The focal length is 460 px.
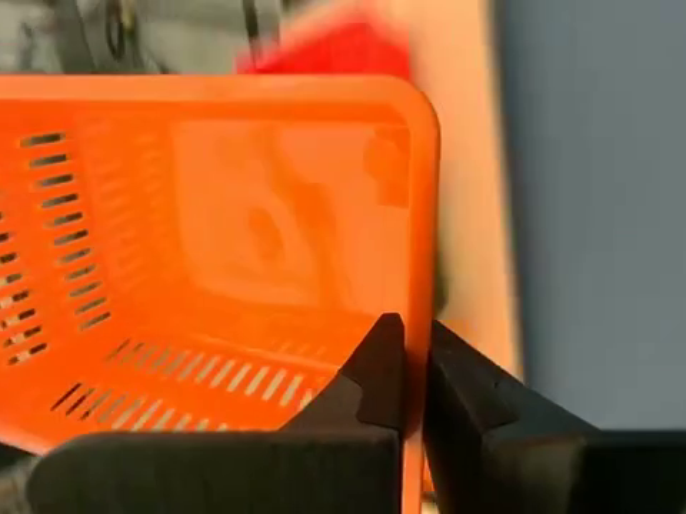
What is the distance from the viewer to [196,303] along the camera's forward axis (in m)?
0.194

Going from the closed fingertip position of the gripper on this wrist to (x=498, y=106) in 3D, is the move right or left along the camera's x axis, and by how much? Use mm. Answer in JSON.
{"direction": "right", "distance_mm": 90}

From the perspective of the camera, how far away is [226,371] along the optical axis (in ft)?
0.567

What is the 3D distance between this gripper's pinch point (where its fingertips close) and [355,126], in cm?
7.6

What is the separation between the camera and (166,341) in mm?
187

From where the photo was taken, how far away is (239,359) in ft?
0.579

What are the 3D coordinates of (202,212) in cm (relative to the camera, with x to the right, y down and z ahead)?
(-5.4, -1.7, 18.2)

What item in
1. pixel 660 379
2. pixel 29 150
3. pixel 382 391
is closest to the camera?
pixel 382 391

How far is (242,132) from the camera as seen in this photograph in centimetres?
16.6

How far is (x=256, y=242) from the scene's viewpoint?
0.586 feet

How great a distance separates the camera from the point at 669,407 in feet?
1.015

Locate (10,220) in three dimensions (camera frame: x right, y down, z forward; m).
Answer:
(-0.112, -0.012, 0.161)

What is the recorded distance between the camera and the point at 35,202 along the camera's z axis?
0.166 m

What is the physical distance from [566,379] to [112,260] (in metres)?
0.332

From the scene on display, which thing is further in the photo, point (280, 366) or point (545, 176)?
point (545, 176)

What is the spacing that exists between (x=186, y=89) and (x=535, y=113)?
305mm

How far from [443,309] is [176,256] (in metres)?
0.239

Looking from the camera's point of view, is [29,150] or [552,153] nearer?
[29,150]

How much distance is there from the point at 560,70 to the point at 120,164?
28.5 cm

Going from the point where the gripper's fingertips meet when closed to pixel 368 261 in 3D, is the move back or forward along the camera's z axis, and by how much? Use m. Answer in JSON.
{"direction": "forward", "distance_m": 0.057}

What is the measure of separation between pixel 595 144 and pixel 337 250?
0.770ft

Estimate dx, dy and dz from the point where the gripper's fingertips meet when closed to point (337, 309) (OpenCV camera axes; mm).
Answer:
(-18, 0, 67)

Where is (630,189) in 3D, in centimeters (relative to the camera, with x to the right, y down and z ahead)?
(19.2, -4.5, 29.8)

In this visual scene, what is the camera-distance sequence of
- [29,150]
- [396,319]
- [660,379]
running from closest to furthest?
[396,319]
[29,150]
[660,379]

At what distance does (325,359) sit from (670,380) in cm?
27.4

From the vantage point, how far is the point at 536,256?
0.352m

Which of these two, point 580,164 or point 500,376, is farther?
point 580,164
